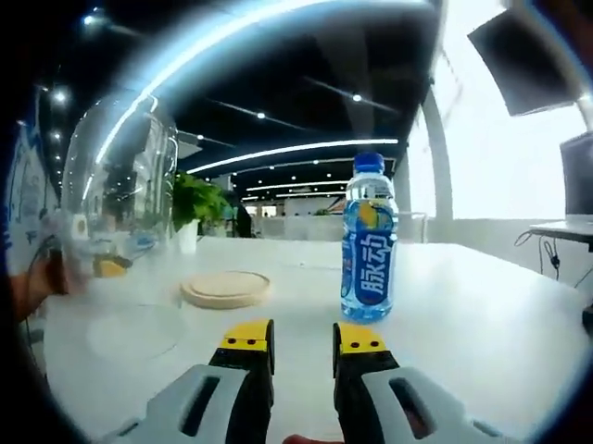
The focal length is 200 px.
[request] Please verify whether the lens is less than 0.51 m from the bottle @ (368, 242). (yes/no)
[reply] Yes
[request] Which of these is closer to the viewer: the surface at (420, 130) or the surface at (384, 213)? Tell me briefly.
[reply] The surface at (384, 213) is nearer.
[request] quick q: the surface at (175, 240) farther from cam than the surface at (434, 197)? (yes/no)
[reply] No
[request] The surface at (270, 183) and the surface at (210, 82): which of them is farther from the lens? Tell me briefly.
[reply] The surface at (270, 183) is further.
[request] What's the z-distance of the surface at (240, 181) from the camera, in m? Tell me briefly.
[reply] Looks like 4.82 m.
[request] How far are the bottle @ (368, 242) and the surface at (270, 183) from each other, in m? Tell me briefly.
[reply] Just about 4.81 m.
